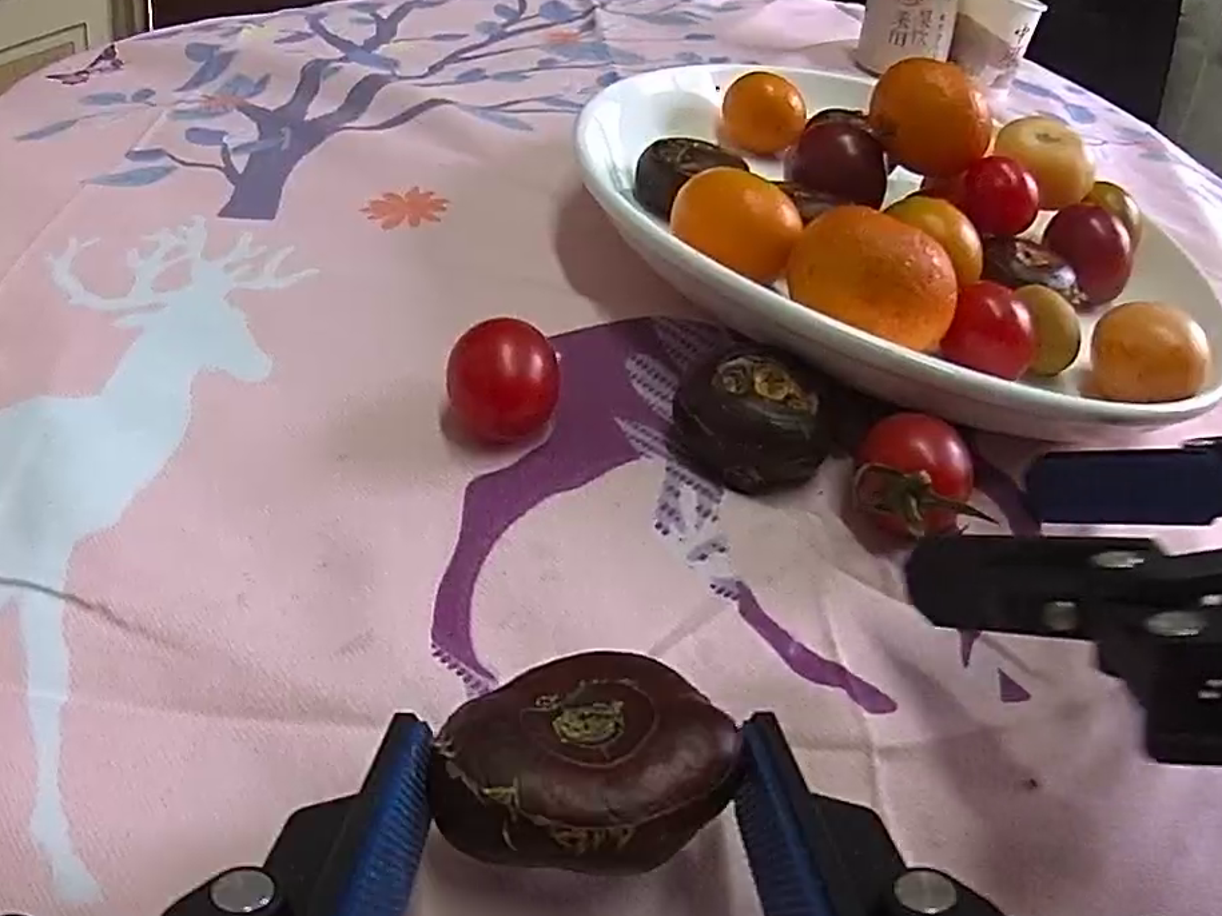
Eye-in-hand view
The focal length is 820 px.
If I stand where the camera is, which way do I move my hand to go from the dark chestnut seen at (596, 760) to the paper cup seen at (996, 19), right or left? Format: JSON
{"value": "right"}
Which wording, farther from or closer to, turns 'the dark chestnut is ___ the lens than the paper cup' into a correct statement? Format: JSON
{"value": "closer to"}
Suppose someone at the camera is told the paper cup is leftward of the tomato seen at (500, 374). Were they told the truth? Format: JSON
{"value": "no"}
If you slide a sheet of paper up over the printed photo from its bottom edge, which of the dark chestnut or the tomato seen at (500, 374) gets hidden first? Format: JSON
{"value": "the dark chestnut"}
If you ran a tape measure from the lens to each object, which of the paper cup or the dark chestnut would give the larger reading? Format: JSON
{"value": "the paper cup"}
